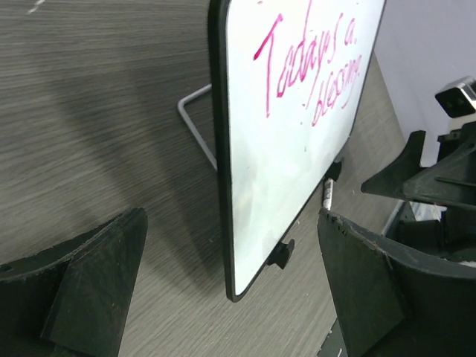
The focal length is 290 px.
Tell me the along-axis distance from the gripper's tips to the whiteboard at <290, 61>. 65 mm.
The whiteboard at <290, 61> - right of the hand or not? yes
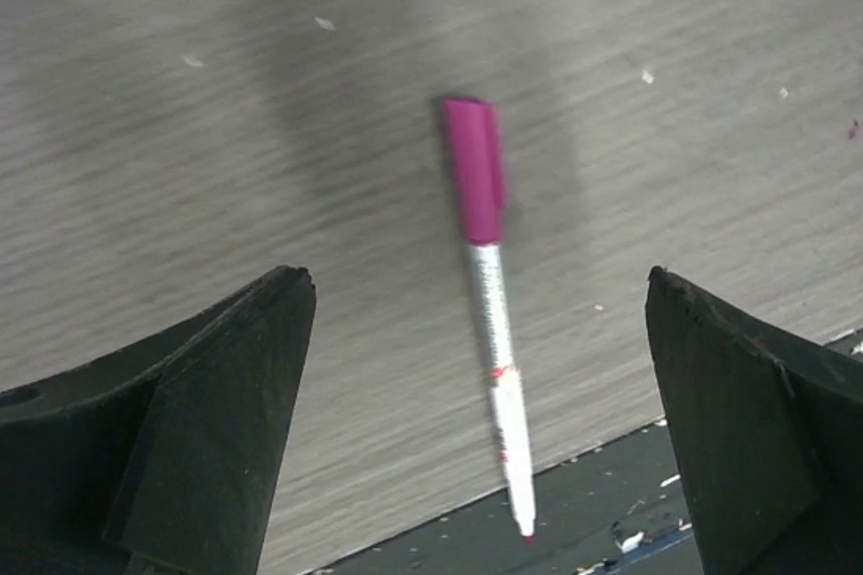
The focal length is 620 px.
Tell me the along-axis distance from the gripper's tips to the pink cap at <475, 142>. 45 mm.
